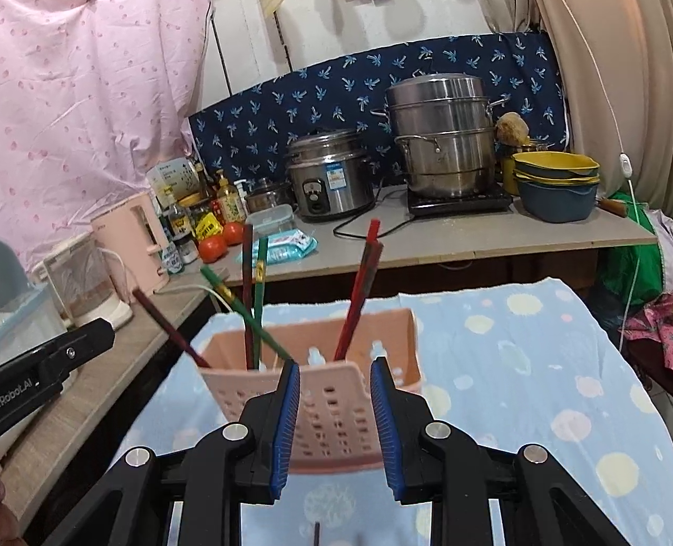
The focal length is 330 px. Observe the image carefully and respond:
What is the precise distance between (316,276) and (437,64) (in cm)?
85.5

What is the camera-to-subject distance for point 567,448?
0.232 metres

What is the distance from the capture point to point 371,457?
282 millimetres

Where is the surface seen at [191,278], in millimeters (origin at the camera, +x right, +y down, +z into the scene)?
(-362, 10, 762)

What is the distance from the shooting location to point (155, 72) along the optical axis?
90.6 cm

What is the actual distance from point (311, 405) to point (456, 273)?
1.889 ft

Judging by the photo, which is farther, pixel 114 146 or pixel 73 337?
pixel 114 146

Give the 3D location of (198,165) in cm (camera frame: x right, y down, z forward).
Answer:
(-51.7, -41.0, 110.9)

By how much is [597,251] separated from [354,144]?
2.496 ft

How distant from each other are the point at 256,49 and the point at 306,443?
1.408 meters

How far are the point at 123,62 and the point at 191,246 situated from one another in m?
0.757

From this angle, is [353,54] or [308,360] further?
[353,54]

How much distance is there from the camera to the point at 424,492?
61 mm

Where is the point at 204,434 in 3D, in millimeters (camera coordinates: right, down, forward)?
(-168, 204, 356)

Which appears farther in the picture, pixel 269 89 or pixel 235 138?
pixel 235 138

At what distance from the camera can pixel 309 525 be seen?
0.775 ft

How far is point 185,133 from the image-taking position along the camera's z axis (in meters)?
1.192

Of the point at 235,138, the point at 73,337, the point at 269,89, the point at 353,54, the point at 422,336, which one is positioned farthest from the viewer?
the point at 235,138

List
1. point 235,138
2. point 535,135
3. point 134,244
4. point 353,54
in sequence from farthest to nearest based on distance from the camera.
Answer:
point 235,138 > point 353,54 > point 535,135 > point 134,244

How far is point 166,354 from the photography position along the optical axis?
552 mm

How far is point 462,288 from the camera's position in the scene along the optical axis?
0.742 meters

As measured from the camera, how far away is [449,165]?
75.8 centimetres

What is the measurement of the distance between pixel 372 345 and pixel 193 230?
948 mm
